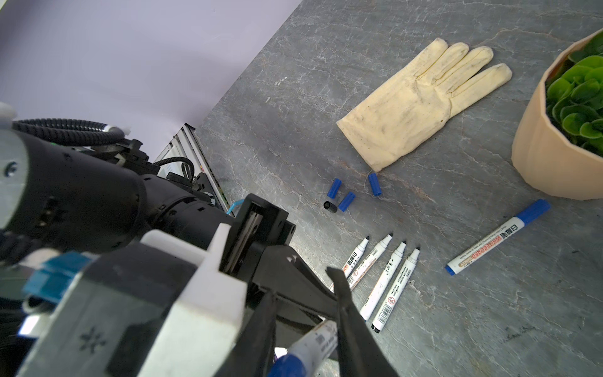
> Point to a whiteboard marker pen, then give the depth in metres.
317,343, 0.090 m
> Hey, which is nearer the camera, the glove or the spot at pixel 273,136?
the glove
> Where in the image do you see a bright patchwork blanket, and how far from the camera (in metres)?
not found
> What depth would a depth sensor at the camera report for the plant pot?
0.195 m
